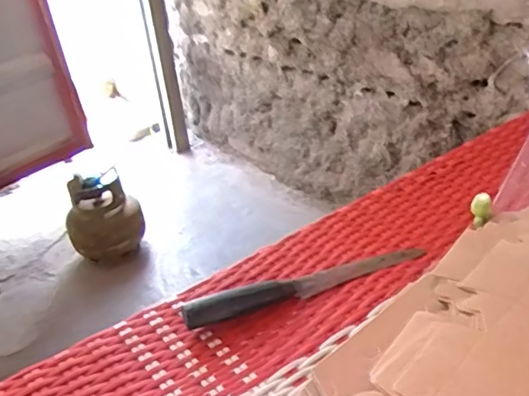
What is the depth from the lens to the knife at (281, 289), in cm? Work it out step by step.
Opposite edges: (181, 317), (424, 251)
Actual span across the line of sight ≈ 24.0 cm
Apparent span = √((424 − 181)² + (317 − 251)²) = 252 px
Focal length ≈ 550 px
Depth = focal length × actual span ÷ apparent span = 550 × 24.0 ÷ 252 = 52.4 cm
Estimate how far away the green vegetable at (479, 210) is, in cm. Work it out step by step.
Opposite edges: (480, 192), (481, 226)
Actual span across the line of sight ≈ 3.7 cm
Apparent span = √((481 − 480)² + (226 − 192)²) = 34 px
Depth = focal length × actual span ÷ apparent span = 550 × 3.7 ÷ 34 = 59.9 cm
